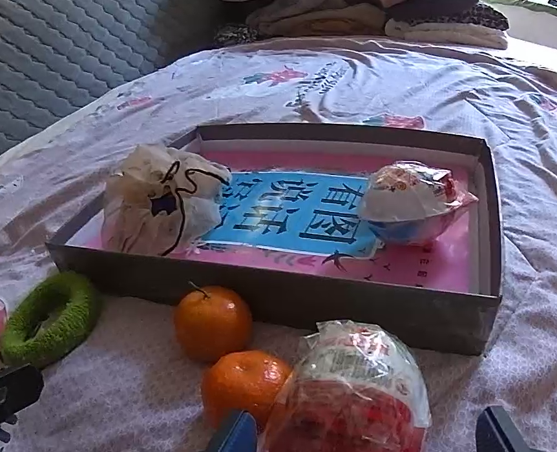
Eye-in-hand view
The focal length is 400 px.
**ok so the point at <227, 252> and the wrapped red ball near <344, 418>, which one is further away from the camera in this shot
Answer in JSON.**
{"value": "point at <227, 252>"}

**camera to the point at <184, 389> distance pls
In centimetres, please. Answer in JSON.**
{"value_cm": 17.5}

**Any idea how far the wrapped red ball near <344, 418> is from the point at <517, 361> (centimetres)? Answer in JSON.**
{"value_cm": 10.6}

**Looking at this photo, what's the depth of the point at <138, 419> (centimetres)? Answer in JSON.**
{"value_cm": 16.3}

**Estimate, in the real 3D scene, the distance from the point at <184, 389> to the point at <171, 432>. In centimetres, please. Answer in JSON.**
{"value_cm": 2.4}

